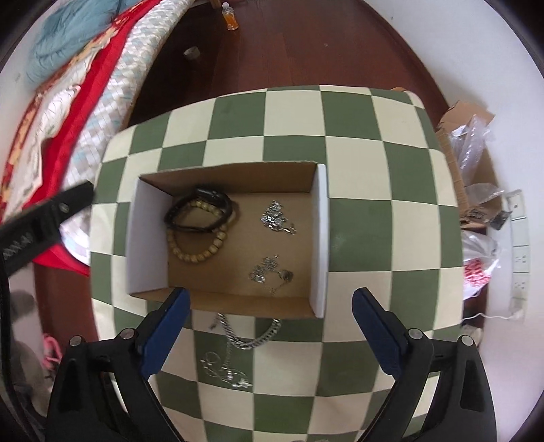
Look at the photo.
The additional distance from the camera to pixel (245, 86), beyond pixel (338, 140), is 20.9 inches.
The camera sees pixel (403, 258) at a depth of 7.8 inches.
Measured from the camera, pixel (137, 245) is 6.9 inches away.
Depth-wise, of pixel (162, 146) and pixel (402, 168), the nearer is pixel (402, 168).
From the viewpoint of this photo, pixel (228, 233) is 8.8 inches away.
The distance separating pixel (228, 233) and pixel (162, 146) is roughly 6.6 inches.
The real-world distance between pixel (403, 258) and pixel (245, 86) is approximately 35.6 inches.
